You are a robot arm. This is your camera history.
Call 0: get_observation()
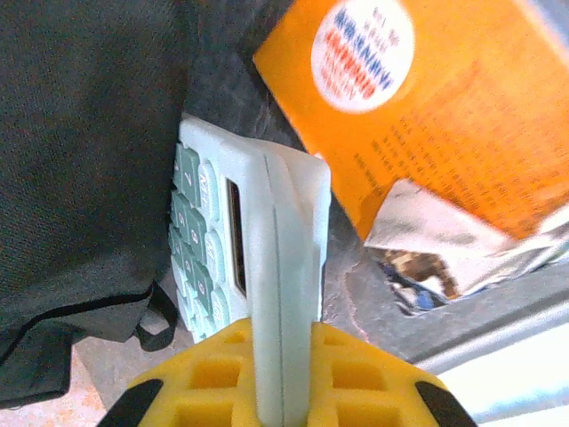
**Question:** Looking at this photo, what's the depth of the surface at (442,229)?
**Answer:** Approx. 146 mm

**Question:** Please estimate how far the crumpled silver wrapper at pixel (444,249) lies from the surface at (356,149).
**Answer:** Approx. 60 mm

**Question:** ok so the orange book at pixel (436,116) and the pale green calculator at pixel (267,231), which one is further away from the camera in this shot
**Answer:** The orange book

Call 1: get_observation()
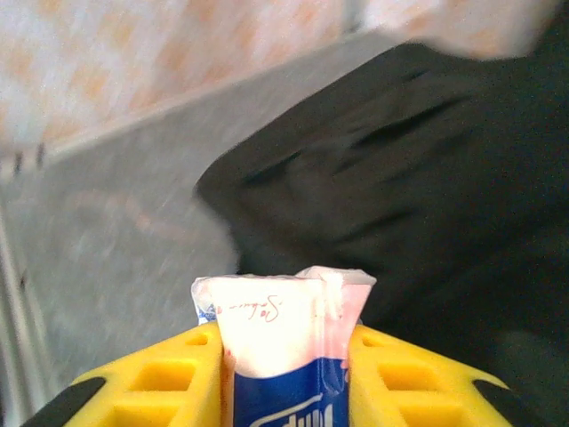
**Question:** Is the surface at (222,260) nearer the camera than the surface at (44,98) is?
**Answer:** Yep

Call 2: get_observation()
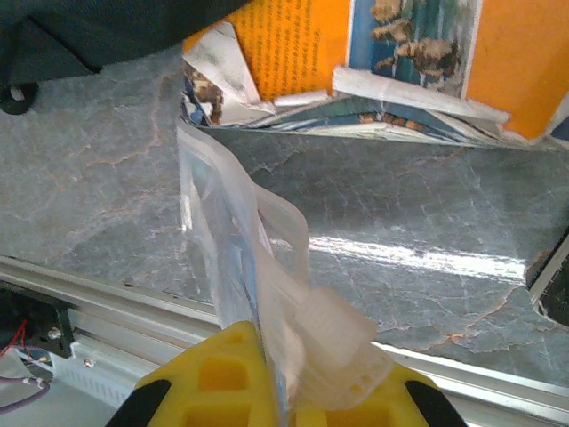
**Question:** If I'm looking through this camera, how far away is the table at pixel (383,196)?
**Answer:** Approx. 185 mm

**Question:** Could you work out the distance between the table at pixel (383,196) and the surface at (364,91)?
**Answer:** Approx. 56 mm

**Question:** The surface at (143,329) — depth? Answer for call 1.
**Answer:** Approx. 314 mm

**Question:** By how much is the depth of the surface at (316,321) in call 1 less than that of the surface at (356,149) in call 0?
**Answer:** 89 mm

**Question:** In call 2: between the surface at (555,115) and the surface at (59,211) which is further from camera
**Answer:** The surface at (59,211)

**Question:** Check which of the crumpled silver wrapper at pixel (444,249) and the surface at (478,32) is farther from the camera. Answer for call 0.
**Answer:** The crumpled silver wrapper at pixel (444,249)

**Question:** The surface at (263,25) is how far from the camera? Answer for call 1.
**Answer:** Approx. 650 mm

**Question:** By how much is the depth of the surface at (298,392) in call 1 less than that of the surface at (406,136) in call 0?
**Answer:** 76 mm

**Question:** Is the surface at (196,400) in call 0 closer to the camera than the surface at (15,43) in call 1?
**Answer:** Yep

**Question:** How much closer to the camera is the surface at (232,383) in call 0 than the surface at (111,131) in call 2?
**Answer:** 202 mm

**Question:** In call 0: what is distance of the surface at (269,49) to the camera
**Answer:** Approx. 185 mm

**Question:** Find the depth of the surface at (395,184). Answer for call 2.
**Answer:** Approx. 181 mm

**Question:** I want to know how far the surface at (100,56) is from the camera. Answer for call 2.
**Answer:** Approx. 228 mm

